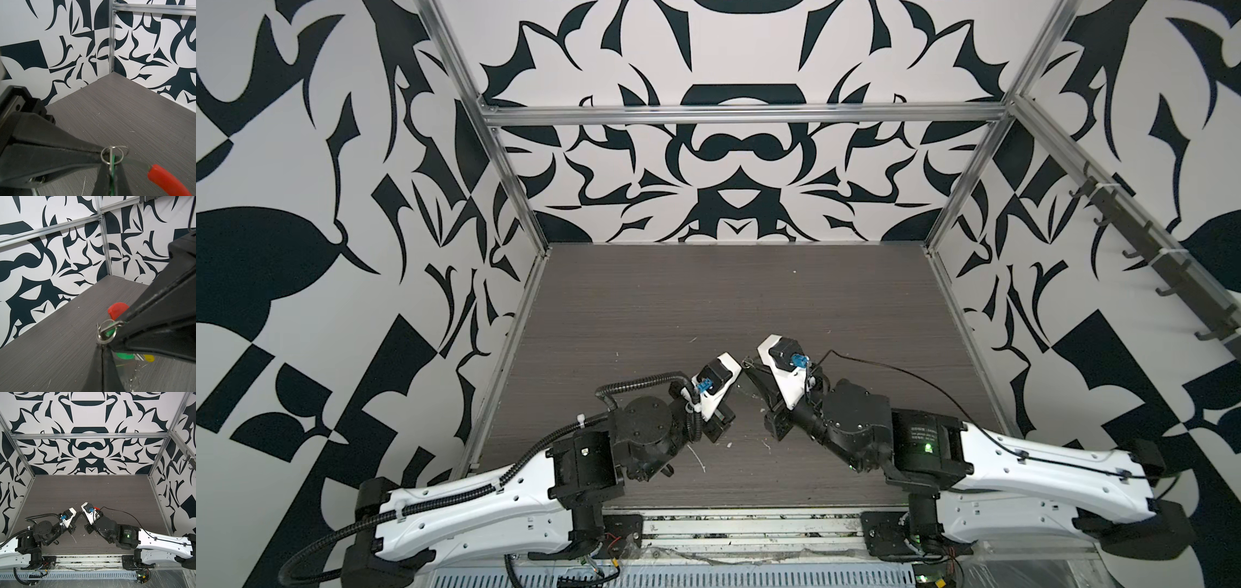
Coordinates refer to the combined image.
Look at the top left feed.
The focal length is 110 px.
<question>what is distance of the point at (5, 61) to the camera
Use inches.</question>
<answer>It's about 20.3 in away.</answer>
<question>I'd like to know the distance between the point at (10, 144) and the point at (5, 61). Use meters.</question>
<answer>roughly 0.562 m</answer>
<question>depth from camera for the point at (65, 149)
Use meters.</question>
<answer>Close to 0.094 m.</answer>
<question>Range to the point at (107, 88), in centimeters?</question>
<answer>I'd estimate 74.2 cm.</answer>
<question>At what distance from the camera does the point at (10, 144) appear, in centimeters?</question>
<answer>The depth is 8.8 cm.</answer>
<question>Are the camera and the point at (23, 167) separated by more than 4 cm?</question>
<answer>Yes</answer>
